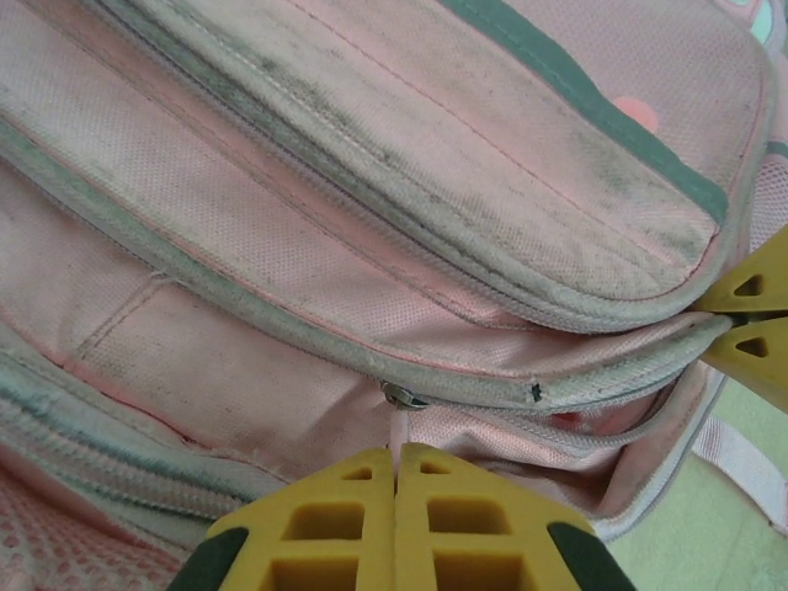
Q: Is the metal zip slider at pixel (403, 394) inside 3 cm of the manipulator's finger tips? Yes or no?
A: Yes.
